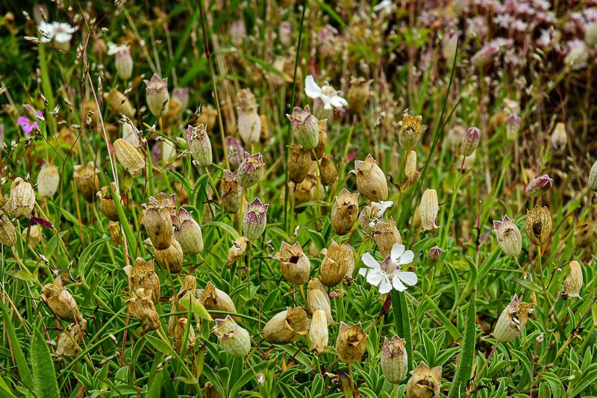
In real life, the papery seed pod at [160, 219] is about 1.9 cm long.
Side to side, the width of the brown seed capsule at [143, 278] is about 1.1 cm.
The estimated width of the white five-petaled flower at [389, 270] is 1.9 cm.
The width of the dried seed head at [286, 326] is 1.1 cm.
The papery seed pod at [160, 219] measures 0.9 cm across.
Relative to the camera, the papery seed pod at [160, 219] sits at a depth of 32.4 cm.
